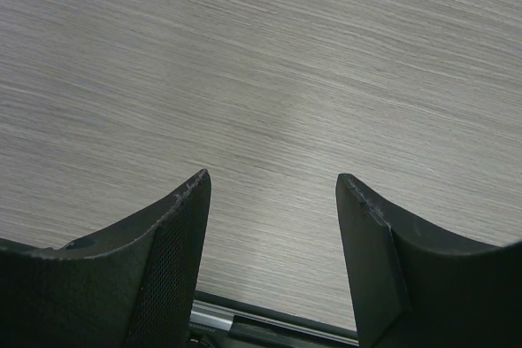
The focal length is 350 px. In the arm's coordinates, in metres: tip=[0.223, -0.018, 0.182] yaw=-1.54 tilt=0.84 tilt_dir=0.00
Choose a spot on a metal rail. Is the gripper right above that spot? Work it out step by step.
Metal rail: at (212, 319)
Going straight down, the gripper lands at: (271, 151)
Offset right in the picture: about -0.056 m
Offset up in the picture: about -0.161 m
Picture right, in the arm's axes = (cos(yaw), sin(yaw)) = (cos(-1.54), sin(-1.54)) = (0.031, -1.000)
Picture up, in the arm's axes = (-sin(yaw), cos(yaw)) = (1.000, 0.031)
Move = offset right * picture right + offset up * picture up = -0.056 * (0.031, -1.000) + (-0.161) * (1.000, 0.031) = (-0.163, 0.051) m
New position = tip + move = (0.223, -0.018) + (-0.163, 0.051) = (0.060, 0.033) m
Length of the move = sqrt((-0.163)^2 + 0.051^2) = 0.171 m
Lined up (within 0.02 m)? 0.171 >= 0.02, so no
